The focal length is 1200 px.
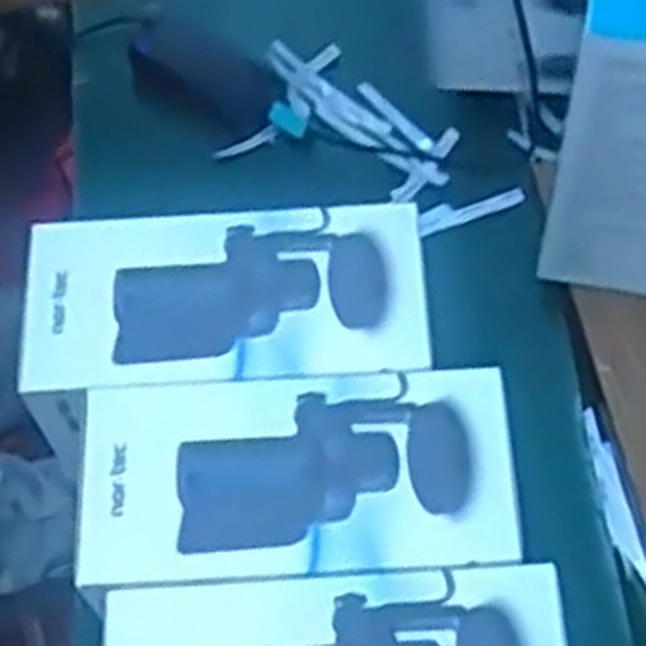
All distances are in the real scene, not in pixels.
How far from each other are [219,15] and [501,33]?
29.8cm

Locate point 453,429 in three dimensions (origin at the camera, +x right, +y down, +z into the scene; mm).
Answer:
(71, 58, 652)

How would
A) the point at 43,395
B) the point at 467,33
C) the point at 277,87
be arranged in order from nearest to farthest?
the point at 43,395, the point at 467,33, the point at 277,87

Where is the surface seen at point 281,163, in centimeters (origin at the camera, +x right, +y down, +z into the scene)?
(-3.2, -12.2, 93.5)

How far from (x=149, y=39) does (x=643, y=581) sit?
0.557 meters

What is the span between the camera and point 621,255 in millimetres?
797

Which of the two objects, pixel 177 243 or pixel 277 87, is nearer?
pixel 177 243

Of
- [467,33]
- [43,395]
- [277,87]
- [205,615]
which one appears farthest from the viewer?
[277,87]

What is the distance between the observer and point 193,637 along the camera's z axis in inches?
23.46

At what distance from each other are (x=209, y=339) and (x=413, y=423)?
12.6 cm

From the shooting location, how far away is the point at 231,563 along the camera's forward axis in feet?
2.022

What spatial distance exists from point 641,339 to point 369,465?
0.263 metres

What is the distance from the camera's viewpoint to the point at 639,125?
27.26 inches

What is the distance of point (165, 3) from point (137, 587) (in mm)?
581

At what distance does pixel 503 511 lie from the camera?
620 millimetres

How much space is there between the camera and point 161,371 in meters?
0.675

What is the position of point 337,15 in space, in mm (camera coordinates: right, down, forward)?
(12, -258, 1038)

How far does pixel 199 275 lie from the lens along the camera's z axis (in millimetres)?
706

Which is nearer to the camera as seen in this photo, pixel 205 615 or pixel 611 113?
pixel 205 615

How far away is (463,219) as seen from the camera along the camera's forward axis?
2.930 ft

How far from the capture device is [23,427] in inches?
44.31

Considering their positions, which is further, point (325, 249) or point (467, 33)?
point (467, 33)
